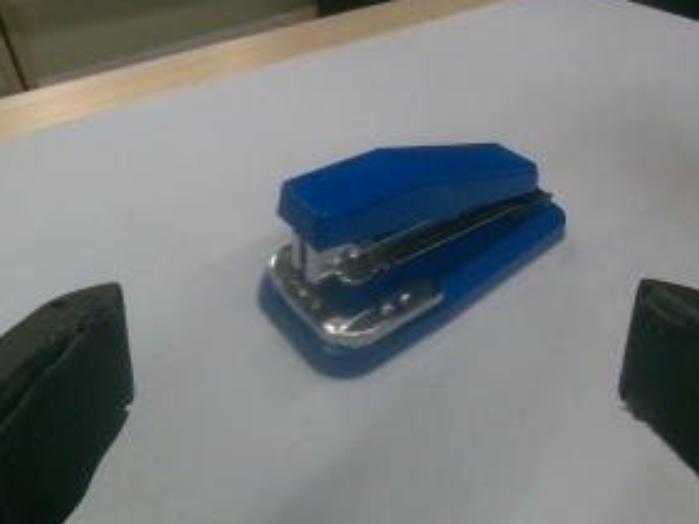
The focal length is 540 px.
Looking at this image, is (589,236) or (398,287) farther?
(589,236)

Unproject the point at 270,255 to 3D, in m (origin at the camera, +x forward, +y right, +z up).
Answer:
(0.223, -0.033, 0.003)

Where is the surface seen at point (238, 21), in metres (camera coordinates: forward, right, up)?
(1.561, -0.328, 0.706)

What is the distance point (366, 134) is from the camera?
29.8 cm

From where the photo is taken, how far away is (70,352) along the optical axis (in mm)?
71

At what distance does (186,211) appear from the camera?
0.242 m

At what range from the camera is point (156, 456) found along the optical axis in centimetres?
15.6

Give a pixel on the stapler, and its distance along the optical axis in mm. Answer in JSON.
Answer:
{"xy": [416, 238], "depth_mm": 195}

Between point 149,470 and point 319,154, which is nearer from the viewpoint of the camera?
point 149,470

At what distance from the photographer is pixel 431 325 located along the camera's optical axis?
195 mm

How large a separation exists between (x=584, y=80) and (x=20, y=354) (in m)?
0.379

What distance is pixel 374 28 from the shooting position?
0.472 meters

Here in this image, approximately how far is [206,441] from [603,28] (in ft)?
1.419

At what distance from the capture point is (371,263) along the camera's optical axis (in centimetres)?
18.4

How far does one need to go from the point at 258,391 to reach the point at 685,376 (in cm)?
12.6

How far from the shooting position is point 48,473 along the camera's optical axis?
0.065 metres

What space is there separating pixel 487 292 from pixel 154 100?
227 mm

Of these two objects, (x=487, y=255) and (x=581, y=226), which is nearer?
(x=487, y=255)
